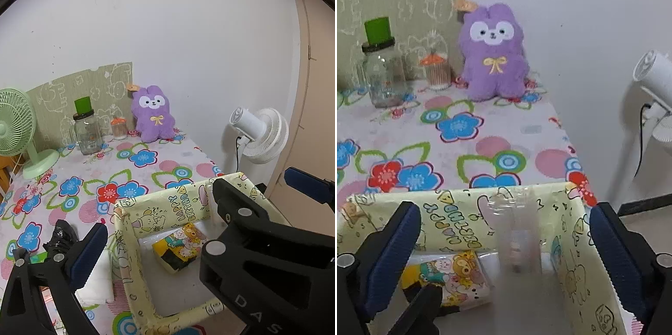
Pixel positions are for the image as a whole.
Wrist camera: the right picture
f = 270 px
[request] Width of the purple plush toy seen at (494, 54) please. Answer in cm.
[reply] 12.8
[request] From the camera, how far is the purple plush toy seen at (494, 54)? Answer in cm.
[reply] 51.1
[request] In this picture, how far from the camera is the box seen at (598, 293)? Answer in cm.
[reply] 14.0
